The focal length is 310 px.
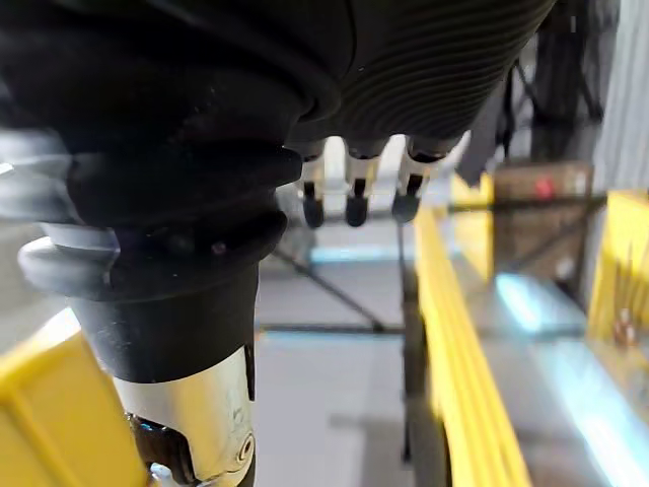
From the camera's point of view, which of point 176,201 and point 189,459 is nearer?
point 176,201

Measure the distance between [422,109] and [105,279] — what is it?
0.289 feet

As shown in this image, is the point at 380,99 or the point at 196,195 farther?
the point at 380,99

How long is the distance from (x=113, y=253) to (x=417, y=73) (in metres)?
0.077

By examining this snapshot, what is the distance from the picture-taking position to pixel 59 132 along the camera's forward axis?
0.047 m

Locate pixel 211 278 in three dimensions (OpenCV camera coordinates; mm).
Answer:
(-22, 5, 64)

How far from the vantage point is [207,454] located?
0.284 ft

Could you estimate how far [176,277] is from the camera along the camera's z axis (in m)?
0.060

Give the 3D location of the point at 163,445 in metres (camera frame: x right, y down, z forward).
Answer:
(-0.042, 0.052, 0.083)

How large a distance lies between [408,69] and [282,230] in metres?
0.049

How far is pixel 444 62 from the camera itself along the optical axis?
0.071 meters

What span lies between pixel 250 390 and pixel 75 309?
0.051m

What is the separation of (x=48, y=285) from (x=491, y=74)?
10.9cm

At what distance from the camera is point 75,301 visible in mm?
65

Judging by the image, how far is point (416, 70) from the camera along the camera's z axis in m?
0.073

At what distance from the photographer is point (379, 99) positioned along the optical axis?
0.270 feet

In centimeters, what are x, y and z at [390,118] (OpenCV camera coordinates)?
(2.2, -4.0, 9.0)

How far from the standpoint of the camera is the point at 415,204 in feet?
0.548

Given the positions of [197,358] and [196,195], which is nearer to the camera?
[196,195]

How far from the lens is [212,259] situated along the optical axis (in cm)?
6.3
